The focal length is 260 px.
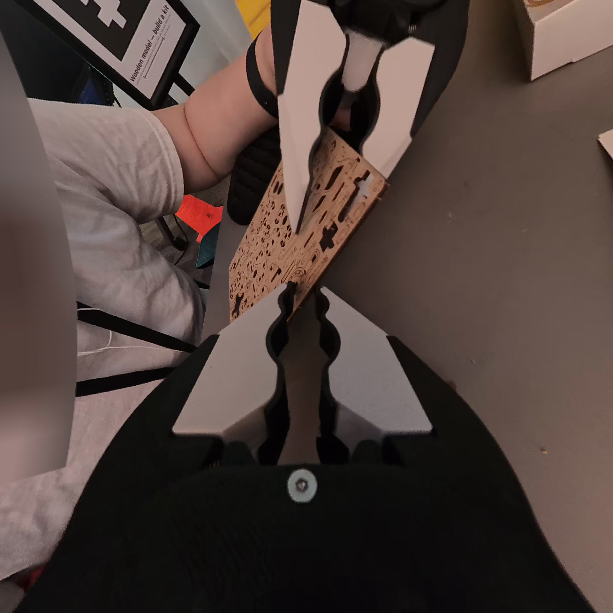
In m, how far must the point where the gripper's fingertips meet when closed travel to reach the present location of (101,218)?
0.25

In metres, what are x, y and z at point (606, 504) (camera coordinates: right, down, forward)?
(0.117, 0.077, 0.100)

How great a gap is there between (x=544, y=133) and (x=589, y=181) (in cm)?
4.2

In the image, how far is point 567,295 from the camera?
4.90 inches

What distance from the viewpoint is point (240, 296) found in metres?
0.22

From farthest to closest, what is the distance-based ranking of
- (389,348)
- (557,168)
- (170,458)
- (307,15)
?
(557,168)
(307,15)
(389,348)
(170,458)

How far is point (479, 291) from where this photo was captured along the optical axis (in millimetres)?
147

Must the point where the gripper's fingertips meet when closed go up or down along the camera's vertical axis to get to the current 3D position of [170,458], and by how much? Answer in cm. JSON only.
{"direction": "down", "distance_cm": 4.8}

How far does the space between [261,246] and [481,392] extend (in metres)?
0.17

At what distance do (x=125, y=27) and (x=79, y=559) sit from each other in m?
0.88

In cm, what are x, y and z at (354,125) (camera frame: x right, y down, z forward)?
(3.3, -12.5, 17.8)

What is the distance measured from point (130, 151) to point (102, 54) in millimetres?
498

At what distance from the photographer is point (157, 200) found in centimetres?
32.0

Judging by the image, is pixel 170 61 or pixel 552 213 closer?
pixel 552 213

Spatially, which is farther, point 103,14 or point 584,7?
point 103,14

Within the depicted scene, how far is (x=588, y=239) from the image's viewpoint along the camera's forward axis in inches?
4.95

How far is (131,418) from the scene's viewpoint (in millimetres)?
67

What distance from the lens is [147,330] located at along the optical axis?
10.87 inches

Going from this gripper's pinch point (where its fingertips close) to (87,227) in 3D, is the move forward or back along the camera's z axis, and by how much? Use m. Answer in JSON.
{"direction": "forward", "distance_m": 0.099}

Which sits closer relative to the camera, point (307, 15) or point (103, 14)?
point (307, 15)

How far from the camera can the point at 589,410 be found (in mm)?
110

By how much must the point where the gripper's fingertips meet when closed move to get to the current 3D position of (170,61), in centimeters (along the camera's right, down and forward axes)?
(-32.4, -57.2, 46.2)

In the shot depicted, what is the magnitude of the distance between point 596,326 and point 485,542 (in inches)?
5.03

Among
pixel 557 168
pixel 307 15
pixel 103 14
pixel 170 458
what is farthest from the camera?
pixel 103 14

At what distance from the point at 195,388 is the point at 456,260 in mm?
161

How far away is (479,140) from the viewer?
6.81 inches

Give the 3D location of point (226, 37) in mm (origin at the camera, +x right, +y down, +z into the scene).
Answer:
(-598, -2007, 1922)
